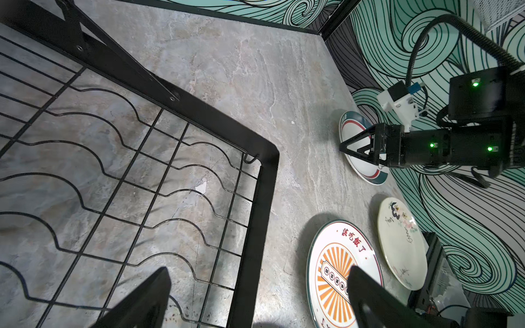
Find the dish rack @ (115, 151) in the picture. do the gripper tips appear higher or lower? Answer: lower
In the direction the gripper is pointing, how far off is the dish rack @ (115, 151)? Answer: 13.6 cm
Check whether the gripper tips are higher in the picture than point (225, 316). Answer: yes
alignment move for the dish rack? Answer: left: 16.5 cm, then up: 0.8 cm
